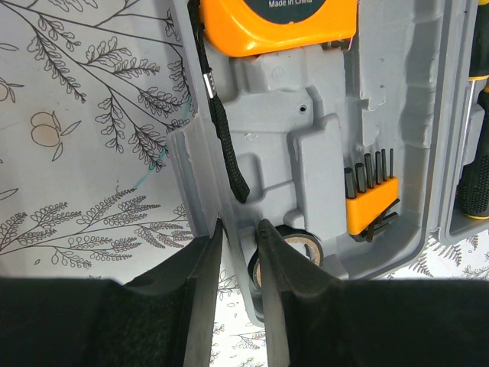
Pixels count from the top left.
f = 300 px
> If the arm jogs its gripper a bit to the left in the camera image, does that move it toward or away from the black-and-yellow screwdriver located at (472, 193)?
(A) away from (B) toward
A
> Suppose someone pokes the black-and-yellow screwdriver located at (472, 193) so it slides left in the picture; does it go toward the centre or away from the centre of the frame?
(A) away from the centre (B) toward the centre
B
